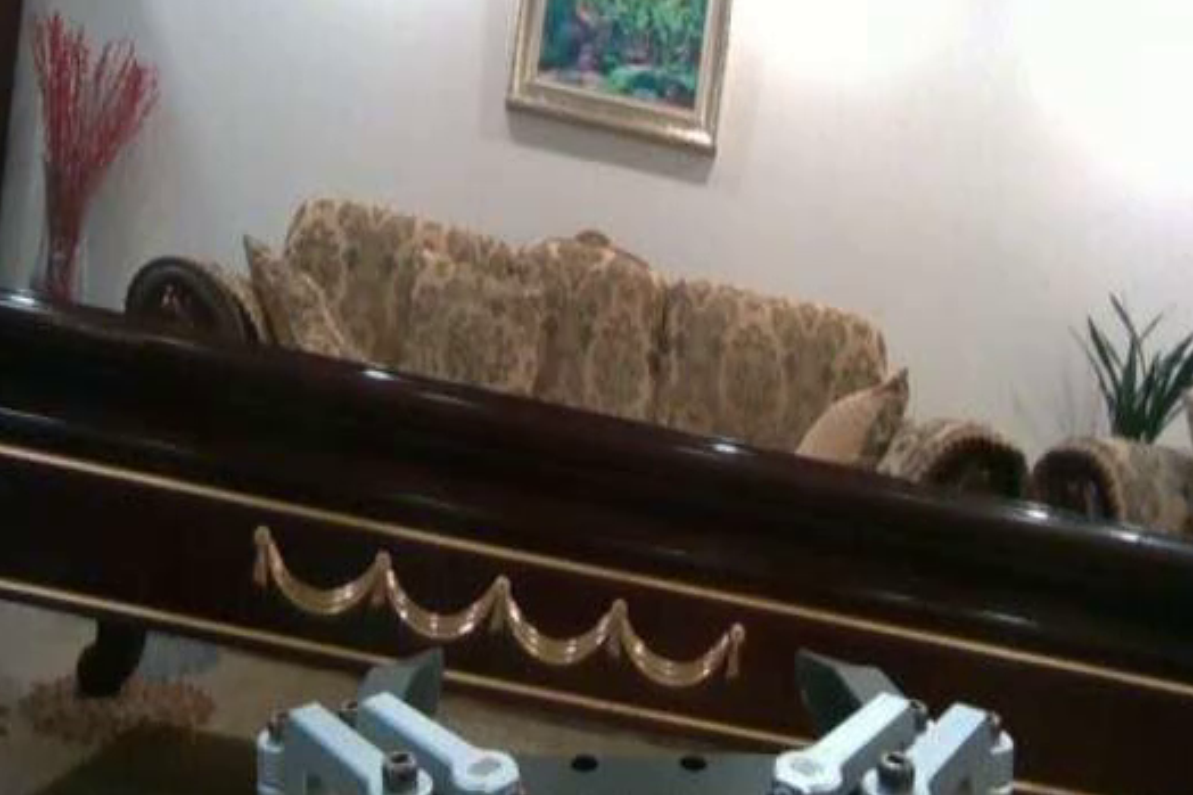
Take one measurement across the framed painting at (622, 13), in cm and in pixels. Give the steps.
Real span: about 78.9 cm
Endpoints: (518, 0), (728, 28)
Span in pixels = sqrt((728 - 518)^2 + (28 - 0)^2) = 212 px
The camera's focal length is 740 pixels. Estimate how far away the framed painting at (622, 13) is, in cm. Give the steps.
Depth = focal length * real span / span in pixels = 740 * 78.9 / 212 = 275.4 cm
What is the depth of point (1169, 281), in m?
2.780
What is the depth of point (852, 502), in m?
0.654
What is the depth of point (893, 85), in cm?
277.1
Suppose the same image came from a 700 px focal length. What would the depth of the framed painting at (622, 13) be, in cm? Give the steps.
Depth = focal length * real span / span in pixels = 700 * 78.9 / 212 = 260.5 cm
